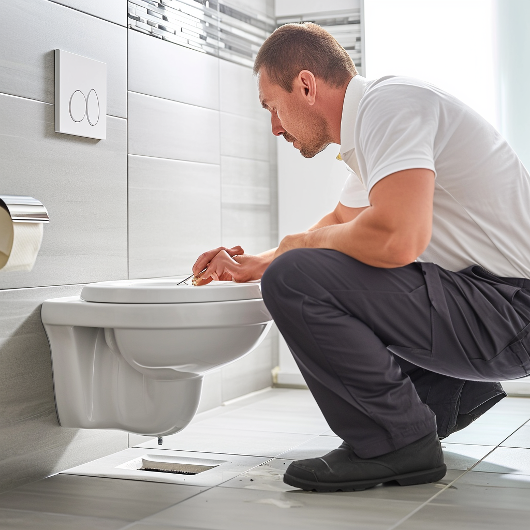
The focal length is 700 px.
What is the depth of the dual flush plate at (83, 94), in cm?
171.1
